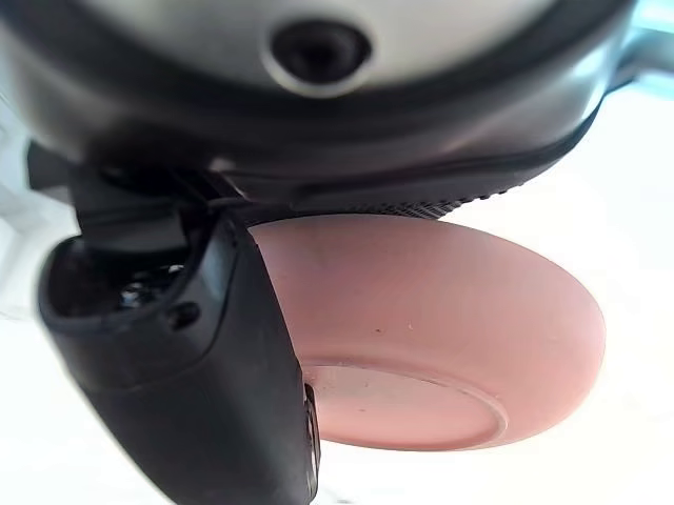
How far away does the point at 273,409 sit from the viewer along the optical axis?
71 millimetres

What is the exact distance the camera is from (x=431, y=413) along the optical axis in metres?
0.151

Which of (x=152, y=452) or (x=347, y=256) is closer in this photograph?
(x=152, y=452)

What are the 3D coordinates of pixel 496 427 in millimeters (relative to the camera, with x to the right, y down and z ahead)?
(73, 74, 146)

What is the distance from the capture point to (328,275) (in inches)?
4.01

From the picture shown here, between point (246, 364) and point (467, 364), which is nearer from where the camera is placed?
point (246, 364)

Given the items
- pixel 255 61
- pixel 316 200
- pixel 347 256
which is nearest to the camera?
pixel 255 61

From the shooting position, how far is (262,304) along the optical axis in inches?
2.78

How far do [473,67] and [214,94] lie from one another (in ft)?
0.122

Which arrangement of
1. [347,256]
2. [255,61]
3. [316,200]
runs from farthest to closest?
[347,256]
[316,200]
[255,61]

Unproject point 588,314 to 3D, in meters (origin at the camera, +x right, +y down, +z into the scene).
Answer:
(0.094, 0.018, 0.119)

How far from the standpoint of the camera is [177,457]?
6.1 centimetres

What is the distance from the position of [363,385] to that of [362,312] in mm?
52

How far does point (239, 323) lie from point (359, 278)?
4.8cm

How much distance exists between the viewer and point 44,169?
5.5 cm

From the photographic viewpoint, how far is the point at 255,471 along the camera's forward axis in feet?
0.227

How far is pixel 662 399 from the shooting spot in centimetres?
37.8

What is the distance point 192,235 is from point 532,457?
1.595 ft

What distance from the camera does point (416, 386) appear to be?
0.440 ft

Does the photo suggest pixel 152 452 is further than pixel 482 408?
No

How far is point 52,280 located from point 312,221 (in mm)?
61

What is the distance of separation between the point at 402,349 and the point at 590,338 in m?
0.075

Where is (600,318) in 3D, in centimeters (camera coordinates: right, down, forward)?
(10.2, 2.0, 12.4)
